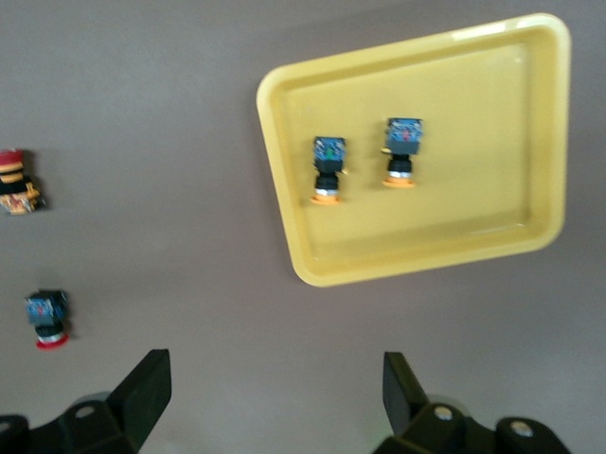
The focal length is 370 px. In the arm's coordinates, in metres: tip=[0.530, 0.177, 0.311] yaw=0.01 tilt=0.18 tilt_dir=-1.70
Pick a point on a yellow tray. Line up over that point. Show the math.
Yellow tray: at (485, 85)
Spot straight below the gripper: (300, 203)
Offset right in the image ≈ 0.213 m
Offset up in the image ≈ 0.138 m
Image right, in the arm's axes = (cos(yaw), sin(yaw)) = (cos(0.01), sin(0.01)) = (1.000, 0.010)
Image up, in the arm's axes = (-sin(yaw), cos(yaw)) = (-0.010, 1.000)
Move = offset right × image right + offset up × image up = 0.213 × (1.000, 0.010) + 0.138 × (-0.010, 1.000) = (0.212, 0.140) m
Goal = tip + move = (0.530, 0.177) + (0.212, 0.140) = (0.742, 0.317) m
Length of the move = √(0.212² + 0.140²) = 0.254 m
Lined up before the move (within 0.02 m)? 0.254 ≥ 0.02, so no
